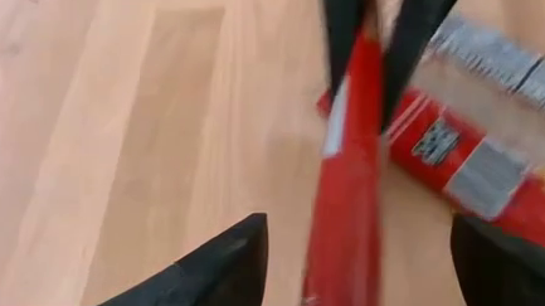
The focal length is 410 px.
Give the depth of the spot at 516,295 relative to the camera. Use mm.

~71mm

I want to know how far the spot at 0,301 is from the camera. Use mm.

~224mm

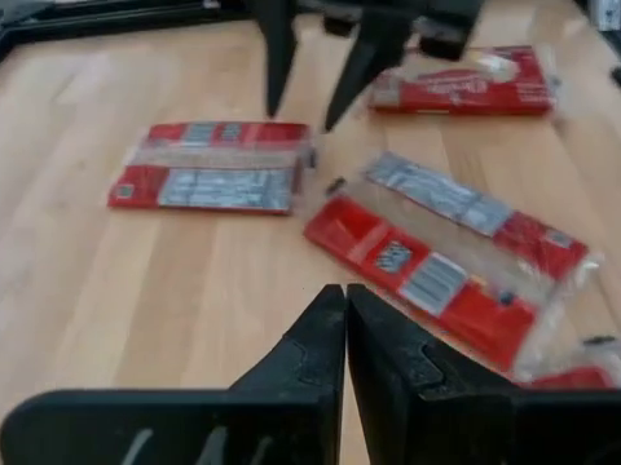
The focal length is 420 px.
Give the depth of the spot at 573,212 relative to the camera. Use mm.

~303mm

I want to know how far the spot at 435,30 is from the camera. Use mm.

~254mm

